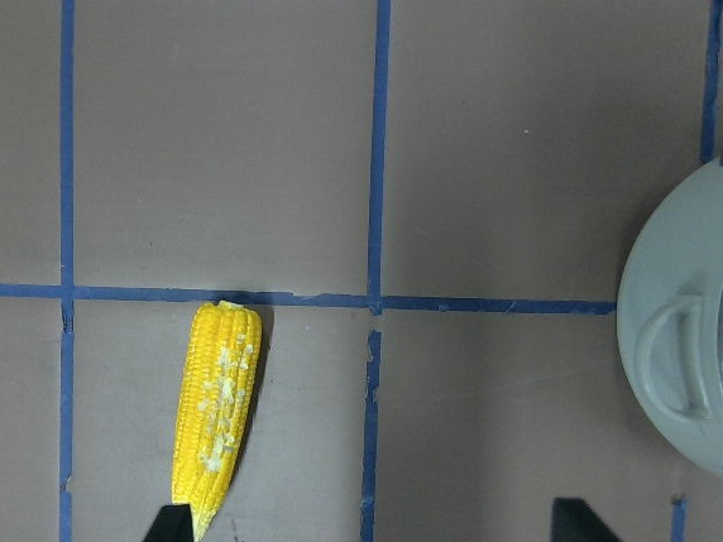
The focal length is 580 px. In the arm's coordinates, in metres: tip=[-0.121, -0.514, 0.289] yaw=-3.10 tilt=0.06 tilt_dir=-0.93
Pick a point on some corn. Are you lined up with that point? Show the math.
Corn: at (226, 331)
Where the gripper would land: (352, 360)
Offset right in the picture ~ -0.088 m
Offset up in the picture ~ 0.026 m
Picture right, in the arm's axes = (cos(yaw), sin(yaw)) = (cos(-3.10), sin(-3.10)) = (-0.999, -0.042)
Picture up, in the arm's axes = (-sin(yaw), cos(yaw)) = (0.042, -0.999)
Move = offset right * picture right + offset up * picture up = -0.088 * (-0.999, -0.042) + 0.026 * (0.042, -0.999) = (0.089, -0.022) m
Target = tip + move = (-0.121, -0.514) + (0.089, -0.022) = (-0.032, -0.536) m
Distance to move = sqrt(0.089**2 + (-0.022)**2) = 0.092 m
Lined up (within 0.02 m)? 0.092 >= 0.02, so no
